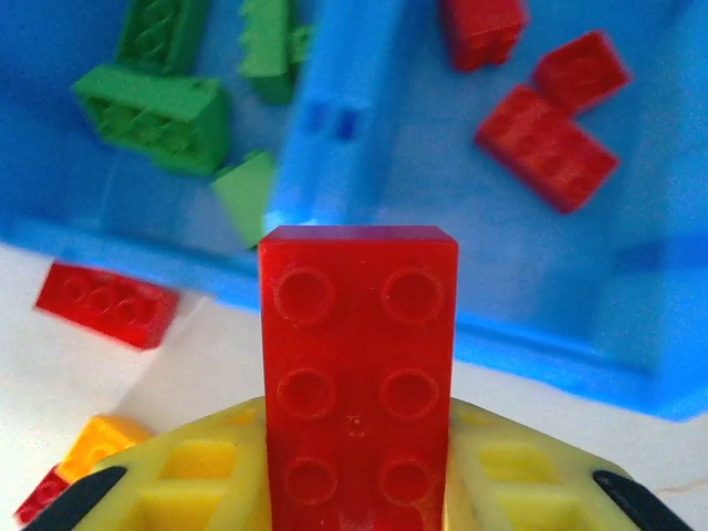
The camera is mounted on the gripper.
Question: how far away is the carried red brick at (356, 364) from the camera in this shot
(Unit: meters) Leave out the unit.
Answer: 0.071

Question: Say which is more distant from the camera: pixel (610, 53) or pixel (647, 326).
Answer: pixel (610, 53)

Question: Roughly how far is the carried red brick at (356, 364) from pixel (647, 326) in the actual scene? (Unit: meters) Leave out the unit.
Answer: 0.164

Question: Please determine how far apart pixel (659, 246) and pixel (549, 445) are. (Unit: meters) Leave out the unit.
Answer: 0.156

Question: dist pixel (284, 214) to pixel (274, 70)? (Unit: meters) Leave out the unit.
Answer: 0.119

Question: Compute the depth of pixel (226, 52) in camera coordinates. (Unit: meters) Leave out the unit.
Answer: 0.246

